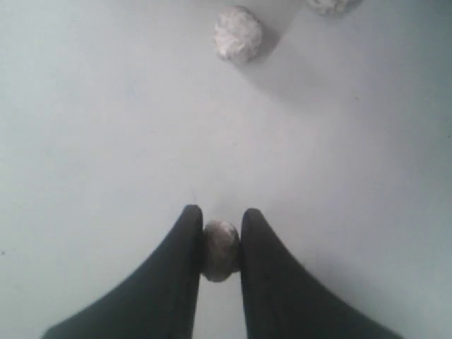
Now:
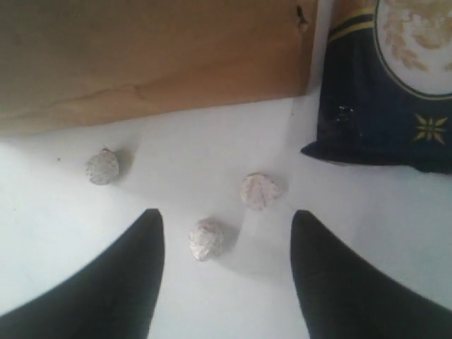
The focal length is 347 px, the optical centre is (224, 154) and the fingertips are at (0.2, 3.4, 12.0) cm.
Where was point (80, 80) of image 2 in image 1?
out of view
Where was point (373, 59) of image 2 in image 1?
out of view
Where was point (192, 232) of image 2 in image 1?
[226, 14]
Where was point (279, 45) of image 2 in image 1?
out of view
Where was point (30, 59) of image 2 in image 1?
out of view
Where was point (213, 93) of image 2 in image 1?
out of view
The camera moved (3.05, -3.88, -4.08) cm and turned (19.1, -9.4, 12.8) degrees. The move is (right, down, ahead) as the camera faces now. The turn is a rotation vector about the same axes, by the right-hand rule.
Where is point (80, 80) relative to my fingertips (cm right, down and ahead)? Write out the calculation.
Match in image 1: out of view, so can't triangulate
Depth by eye ~ 12.7 cm
Right of the camera = (x - centre x) * depth / focal length = (80 - 224) * 12.7 / 347 = -5.3 cm
Down from the camera = (y - centre y) * depth / focal length = (80 - 154) * 12.7 / 347 = -2.7 cm
From the fingertips = (right, down, depth) - fingertips = (-5.3, -2.7, 12.7) - (0.2, 3.4, 12.0) = (-5.5, -6.1, 0.7) cm
If I closed now, would that point be between the fingertips? no
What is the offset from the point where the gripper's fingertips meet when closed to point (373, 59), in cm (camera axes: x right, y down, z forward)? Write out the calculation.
Match in image 1: out of view, so can't triangulate
Depth by eye ~ 15.6 cm
Right of the camera = (x - centre x) * depth / focal length = (373 - 224) * 15.6 / 347 = 6.7 cm
Down from the camera = (y - centre y) * depth / focal length = (59 - 154) * 15.6 / 347 = -4.3 cm
From the fingertips = (right, down, depth) - fingertips = (6.7, -4.3, 15.6) - (0.2, 3.4, 12.0) = (6.5, -7.7, 3.6) cm
If I closed now, would that point be between the fingertips? no
